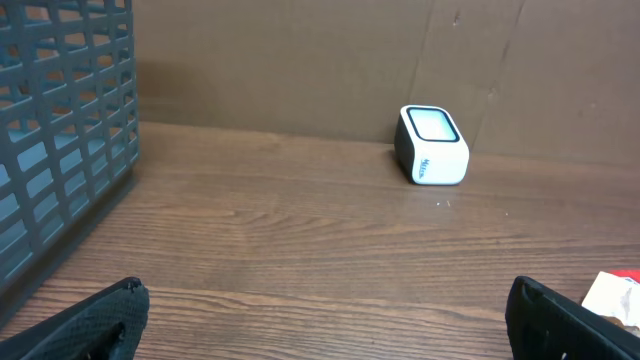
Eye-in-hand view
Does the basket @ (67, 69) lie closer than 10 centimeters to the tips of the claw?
no

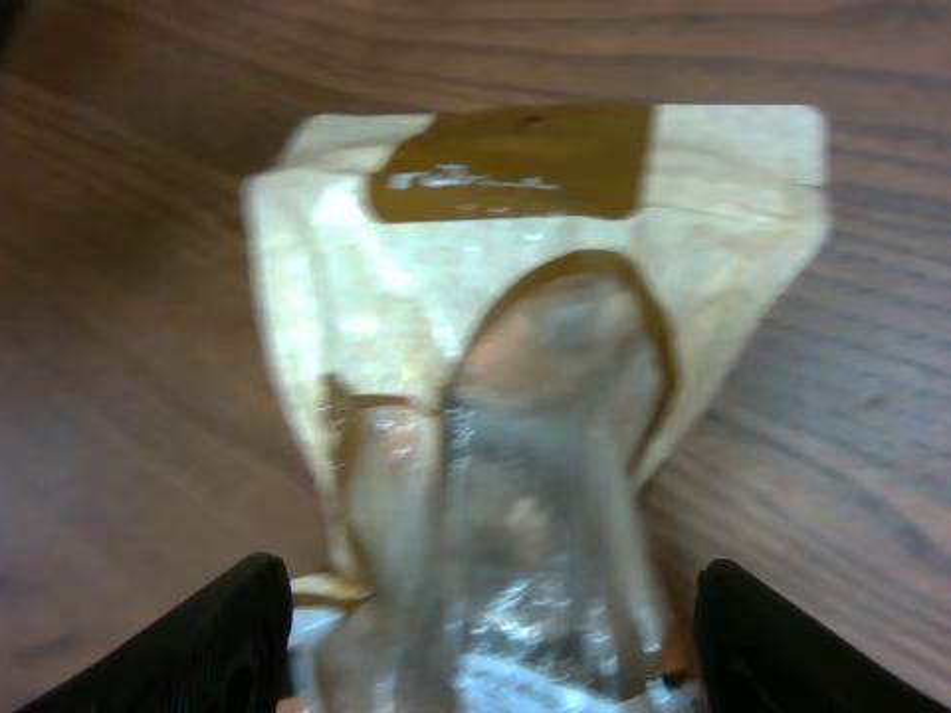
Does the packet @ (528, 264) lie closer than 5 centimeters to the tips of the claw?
no

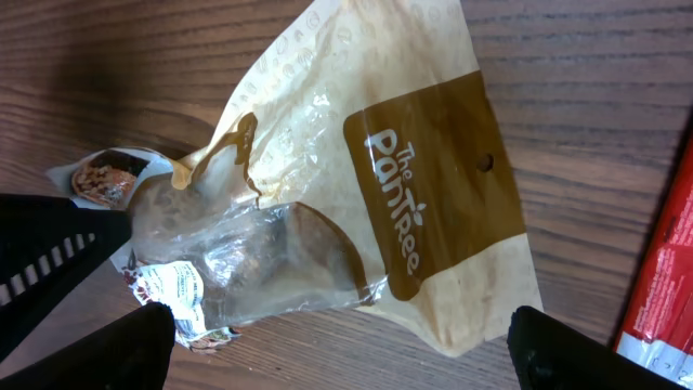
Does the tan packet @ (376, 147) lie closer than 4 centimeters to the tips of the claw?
no

